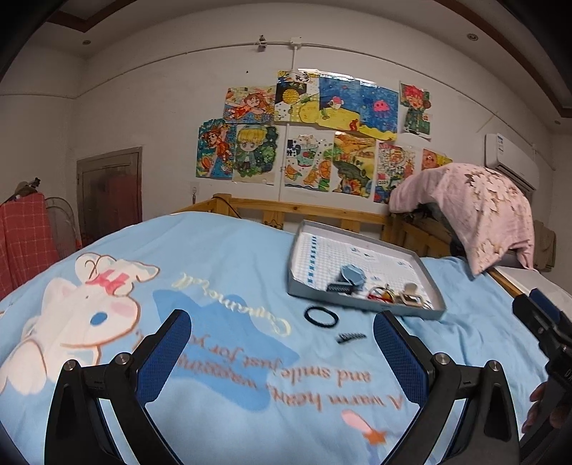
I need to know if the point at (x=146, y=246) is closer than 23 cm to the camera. nope
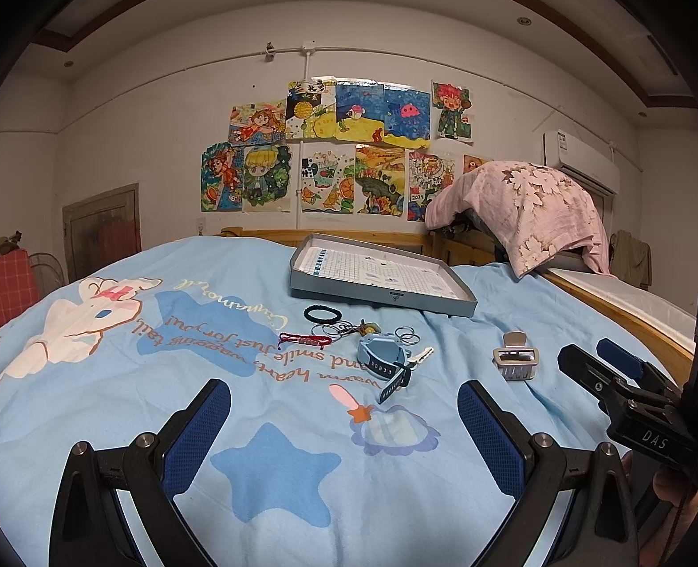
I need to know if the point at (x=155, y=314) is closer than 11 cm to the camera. nope
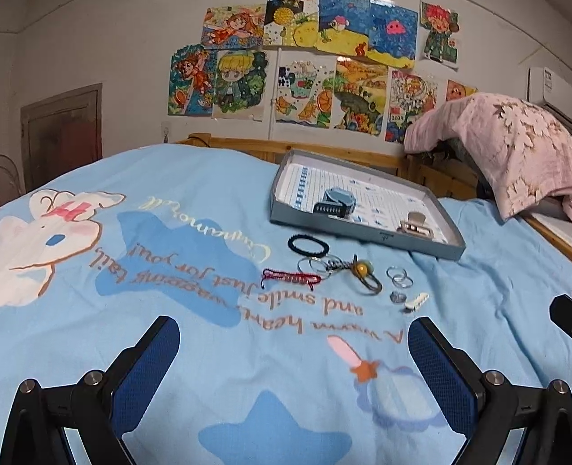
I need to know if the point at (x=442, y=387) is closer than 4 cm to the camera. nope
